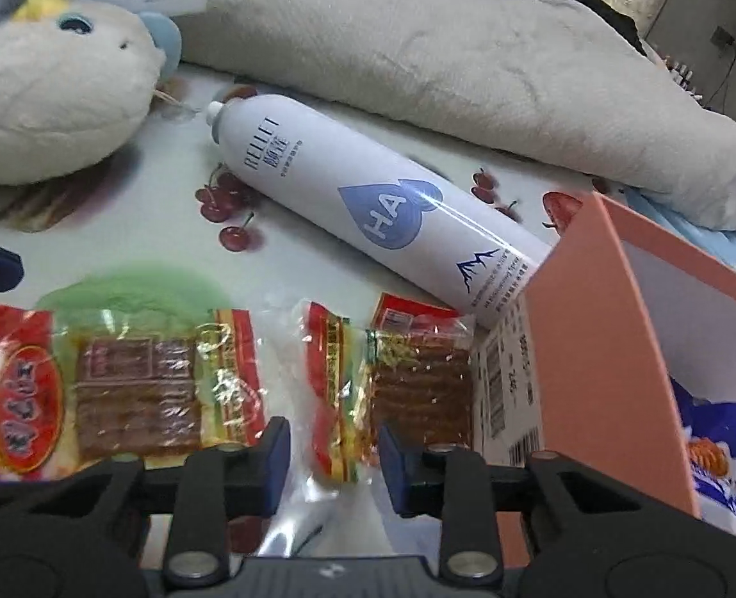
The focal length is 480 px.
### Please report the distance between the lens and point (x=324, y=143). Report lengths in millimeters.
~243 millimeters

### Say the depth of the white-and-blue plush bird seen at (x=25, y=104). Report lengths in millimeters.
~169 millimeters

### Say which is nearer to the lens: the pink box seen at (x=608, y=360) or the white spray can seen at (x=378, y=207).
the pink box

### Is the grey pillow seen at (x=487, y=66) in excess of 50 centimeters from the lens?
no

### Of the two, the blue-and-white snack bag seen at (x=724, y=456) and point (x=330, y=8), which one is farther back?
point (x=330, y=8)

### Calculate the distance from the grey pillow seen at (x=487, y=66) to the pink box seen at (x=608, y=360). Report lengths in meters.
~0.326 meters

